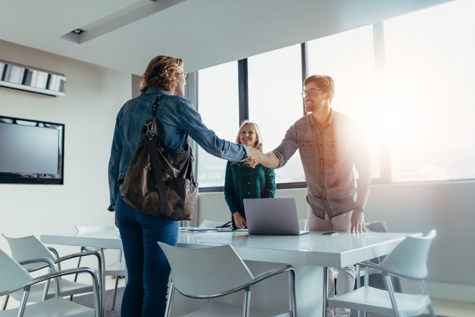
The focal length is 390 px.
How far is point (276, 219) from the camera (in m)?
2.020
